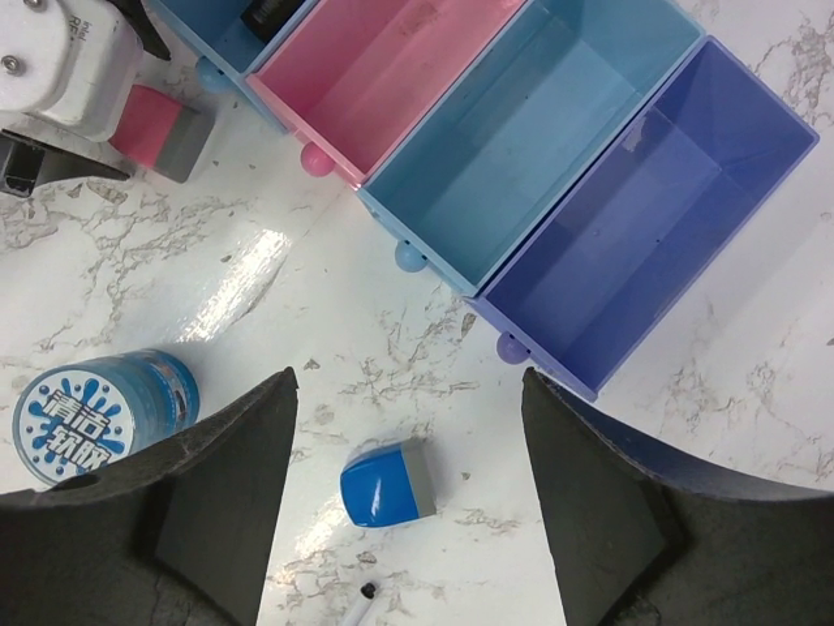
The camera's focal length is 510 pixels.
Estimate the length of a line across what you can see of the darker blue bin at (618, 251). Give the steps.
Real span ≈ 16.7 cm
Edge pixels: (530, 352), (764, 86)
Apparent span = √((764 - 530)² + (352 - 86)²) = 354 px
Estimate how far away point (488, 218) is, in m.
0.311
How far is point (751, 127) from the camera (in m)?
0.260
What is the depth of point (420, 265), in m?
0.281
